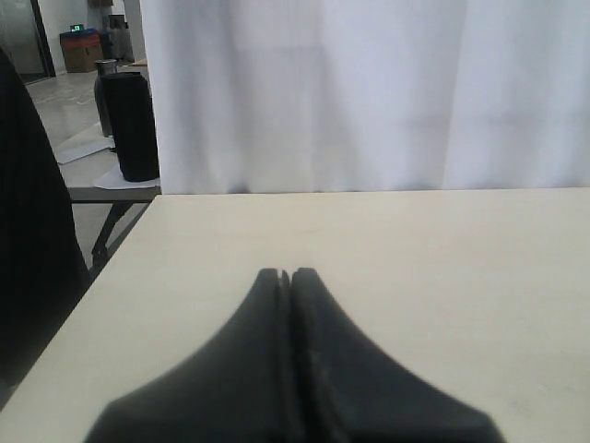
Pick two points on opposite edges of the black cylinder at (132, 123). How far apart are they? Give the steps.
Physical size ≈ 16.5 cm
Opposite edges: (122, 73), (145, 180)
Size in the image = √((145 - 122)² + (180 - 73)²) = 109 px
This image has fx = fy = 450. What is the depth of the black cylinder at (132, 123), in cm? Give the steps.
Depth = focal length × physical size / size in the image = 450 × 16.5 / 109 = 68.1 cm
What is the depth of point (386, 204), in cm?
64.4
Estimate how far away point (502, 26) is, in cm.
57.6
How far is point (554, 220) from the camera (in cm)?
58.6
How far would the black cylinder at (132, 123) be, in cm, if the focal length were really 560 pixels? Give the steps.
Depth = focal length × physical size / size in the image = 560 × 16.5 / 109 = 84.8 cm
